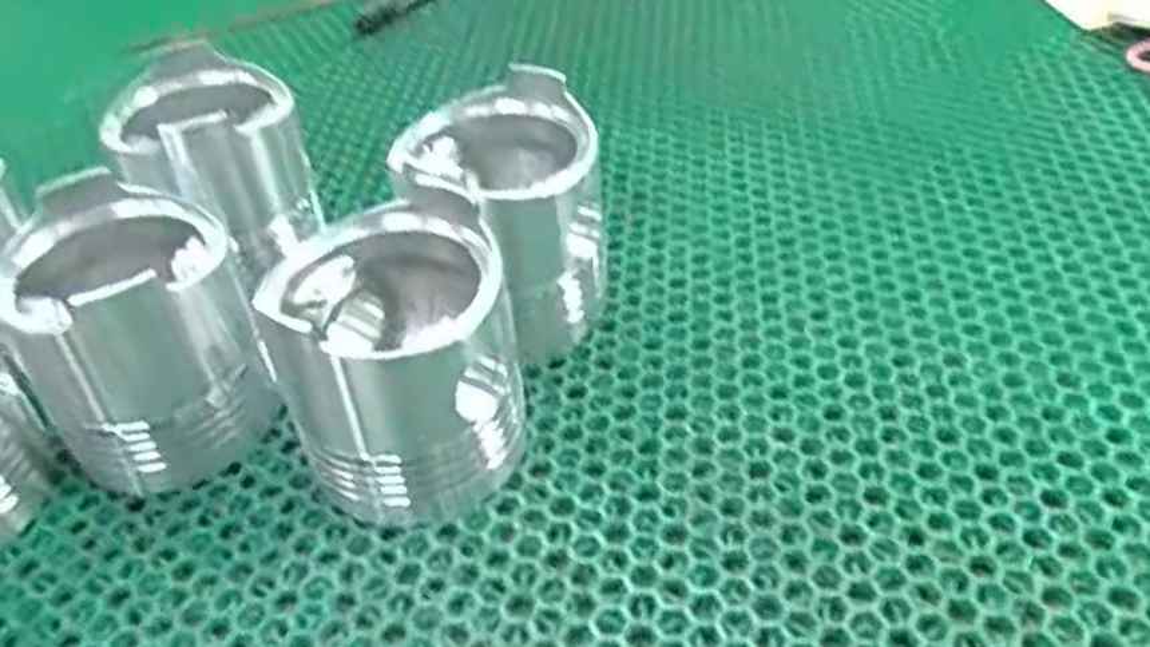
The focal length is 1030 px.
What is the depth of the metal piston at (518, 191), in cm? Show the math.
Edges: (421, 117), (589, 334)
Physical size: about 11.8 cm
Size in the image = sqrt((589 - 421)^2 + (334 - 117)^2) = 274 px
Depth = focal length * physical size / size in the image = 1030 * 11.8 / 274 = 44.4 cm
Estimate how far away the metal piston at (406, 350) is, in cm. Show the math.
Edges: (343, 218), (468, 511)
Physical size: about 11.8 cm
Size in the image = sqrt((468 - 343)^2 + (511 - 218)^2) = 319 px
Depth = focal length * physical size / size in the image = 1030 * 11.8 / 319 = 38.1 cm
